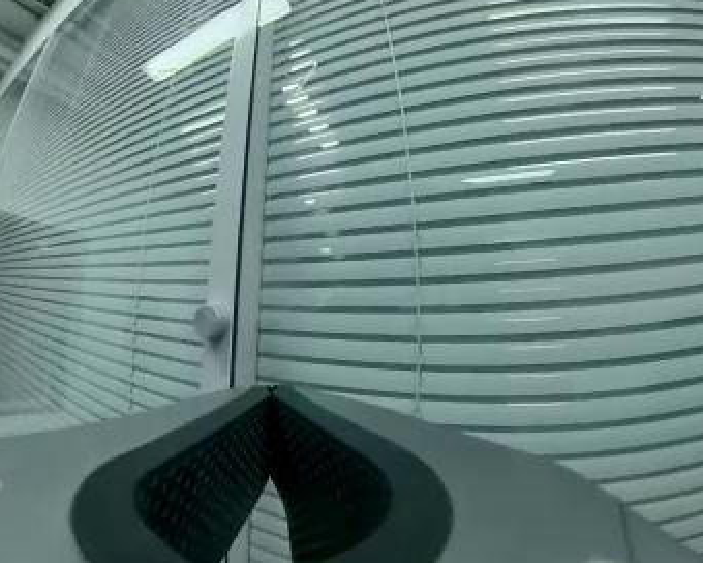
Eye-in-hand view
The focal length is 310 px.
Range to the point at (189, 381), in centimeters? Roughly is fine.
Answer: Its depth is about 30cm.
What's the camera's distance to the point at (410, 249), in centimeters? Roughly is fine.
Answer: About 24cm from the camera.
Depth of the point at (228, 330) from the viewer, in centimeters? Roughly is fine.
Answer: Its depth is about 26cm.
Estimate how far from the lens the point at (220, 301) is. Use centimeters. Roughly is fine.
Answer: Roughly 27cm.
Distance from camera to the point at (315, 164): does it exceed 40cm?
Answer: no
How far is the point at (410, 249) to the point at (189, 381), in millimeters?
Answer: Approximately 264mm.
